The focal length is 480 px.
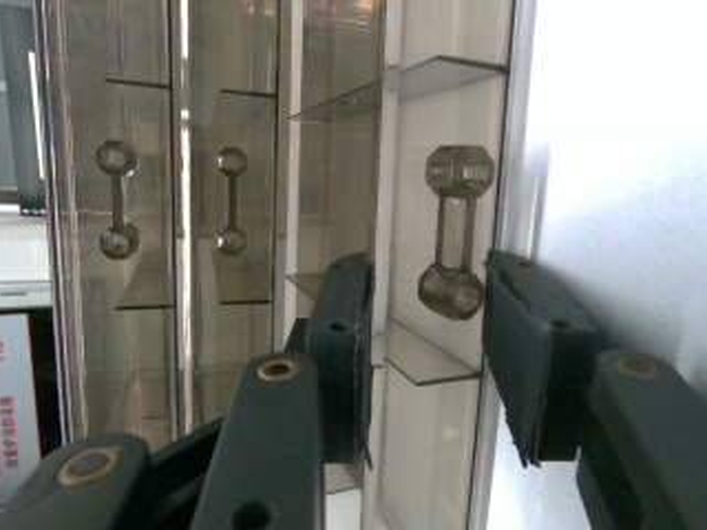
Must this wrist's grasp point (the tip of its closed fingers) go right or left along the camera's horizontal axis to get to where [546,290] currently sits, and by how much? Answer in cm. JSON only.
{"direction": "right", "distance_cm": 1.8}

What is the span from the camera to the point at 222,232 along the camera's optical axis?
0.533ft

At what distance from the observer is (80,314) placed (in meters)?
0.16

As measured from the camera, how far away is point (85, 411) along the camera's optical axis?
0.16 metres

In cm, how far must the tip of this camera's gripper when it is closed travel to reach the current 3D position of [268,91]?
9.5

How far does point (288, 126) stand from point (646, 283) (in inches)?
4.94

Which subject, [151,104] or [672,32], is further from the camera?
[151,104]

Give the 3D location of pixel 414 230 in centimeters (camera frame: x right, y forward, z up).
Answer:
(1.2, 9.5, 0.7)

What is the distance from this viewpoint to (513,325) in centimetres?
7.7

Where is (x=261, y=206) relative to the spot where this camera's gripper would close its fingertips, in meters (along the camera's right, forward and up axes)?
(-0.048, 0.056, 0.028)

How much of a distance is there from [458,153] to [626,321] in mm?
42

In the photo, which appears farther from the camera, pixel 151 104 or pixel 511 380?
pixel 151 104

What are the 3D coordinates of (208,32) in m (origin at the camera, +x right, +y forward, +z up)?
(-0.046, 0.156, 0.075)

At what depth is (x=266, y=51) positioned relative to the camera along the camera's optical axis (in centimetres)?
16.1

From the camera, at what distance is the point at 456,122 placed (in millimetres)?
93

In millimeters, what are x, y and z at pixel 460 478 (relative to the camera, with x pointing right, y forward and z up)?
(24, 105, -48)

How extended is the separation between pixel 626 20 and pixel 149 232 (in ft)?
0.47

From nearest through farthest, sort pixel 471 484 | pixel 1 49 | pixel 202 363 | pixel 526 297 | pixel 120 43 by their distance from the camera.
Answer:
pixel 526 297 → pixel 471 484 → pixel 120 43 → pixel 202 363 → pixel 1 49

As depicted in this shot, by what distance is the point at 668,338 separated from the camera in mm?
74

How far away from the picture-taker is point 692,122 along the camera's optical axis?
0.07 m

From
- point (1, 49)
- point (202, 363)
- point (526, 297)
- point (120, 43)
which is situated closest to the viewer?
point (526, 297)

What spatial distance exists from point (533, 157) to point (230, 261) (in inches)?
4.27

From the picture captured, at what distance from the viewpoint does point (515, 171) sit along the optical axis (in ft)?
0.33

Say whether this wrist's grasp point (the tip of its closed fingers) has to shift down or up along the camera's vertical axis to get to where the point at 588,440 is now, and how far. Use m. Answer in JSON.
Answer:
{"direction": "down", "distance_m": 0.018}

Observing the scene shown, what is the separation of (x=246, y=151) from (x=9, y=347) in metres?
1.36

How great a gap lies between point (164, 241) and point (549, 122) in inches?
4.83
